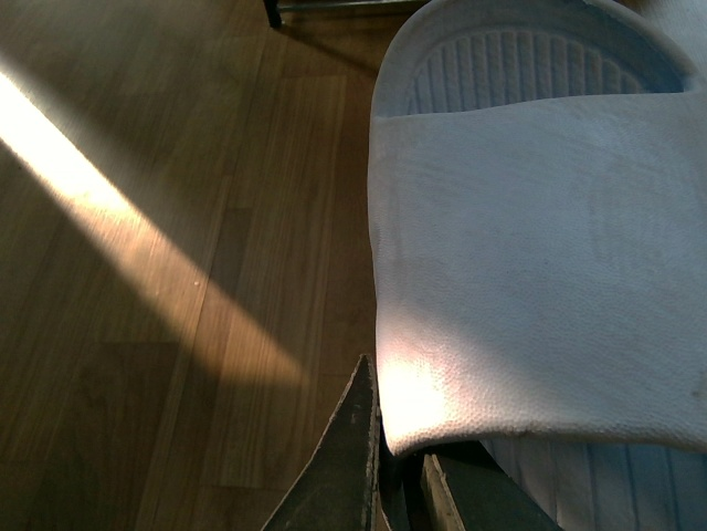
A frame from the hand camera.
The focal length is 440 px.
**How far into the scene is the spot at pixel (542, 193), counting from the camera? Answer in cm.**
The depth is 8.3 cm.

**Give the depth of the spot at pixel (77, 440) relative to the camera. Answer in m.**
I'd estimate 0.482 m.

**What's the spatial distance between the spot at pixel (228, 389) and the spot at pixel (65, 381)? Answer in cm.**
Looks like 20.6 cm.

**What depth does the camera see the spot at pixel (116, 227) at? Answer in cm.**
The depth is 60.6 cm.

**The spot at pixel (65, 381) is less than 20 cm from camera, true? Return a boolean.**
false

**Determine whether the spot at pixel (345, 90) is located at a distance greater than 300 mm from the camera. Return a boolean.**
true

